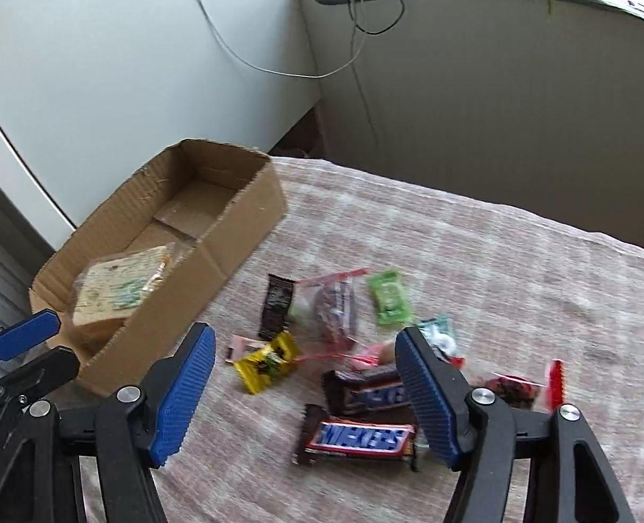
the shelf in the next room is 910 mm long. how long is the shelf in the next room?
the shelf is 910 mm long.
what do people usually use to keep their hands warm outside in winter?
gloves or mittens
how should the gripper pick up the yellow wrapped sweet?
pinch it gently from the sides
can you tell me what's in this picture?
a robot gripper with blue pads is over a cloth-covered table with a scatter of wrapped sweets and an open cardboard box holding a packaged snack.
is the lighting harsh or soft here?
it's fairly soft and a bit dim, with no harsh shadows on the table.
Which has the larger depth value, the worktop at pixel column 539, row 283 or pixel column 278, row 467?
The worktop at pixel column 539, row 283
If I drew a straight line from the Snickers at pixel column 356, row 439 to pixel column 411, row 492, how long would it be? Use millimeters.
54 millimeters
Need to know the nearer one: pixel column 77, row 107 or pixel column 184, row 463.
Pixel column 184, row 463
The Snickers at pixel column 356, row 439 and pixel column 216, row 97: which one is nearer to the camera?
The Snickers at pixel column 356, row 439
